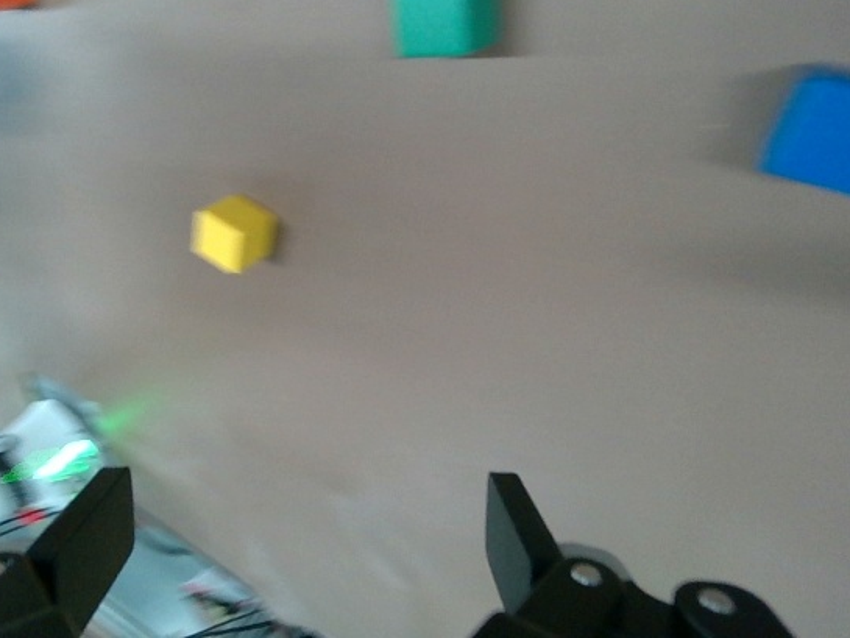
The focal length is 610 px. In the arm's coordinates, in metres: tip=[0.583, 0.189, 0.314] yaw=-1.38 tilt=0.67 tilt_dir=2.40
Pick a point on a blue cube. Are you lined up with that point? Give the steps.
Blue cube: pixel (808, 150)
Spot straight below the gripper: (590, 164)
Gap right in the picture ≈ 0.107 m
Gap up in the picture ≈ 0.039 m
Picture right, in the arm's axes = (cos(yaw), sin(yaw)) = (cos(-1.38), sin(-1.38)) = (0.190, -0.982)
Picture up, in the arm's axes = (-sin(yaw), cos(yaw)) = (0.982, 0.190)
Move = gap right × picture right + gap up × picture up = 0.107 × (0.190, -0.982) + 0.039 × (0.982, 0.190) = (0.059, -0.098) m
New position = tip + move = (0.583, 0.189) + (0.059, -0.098) = (0.642, 0.091) m
Distance to move = √(0.059² + (-0.098)²) = 0.114 m
Lined up (within 0.02 m)? 0.114 ≥ 0.02, so no
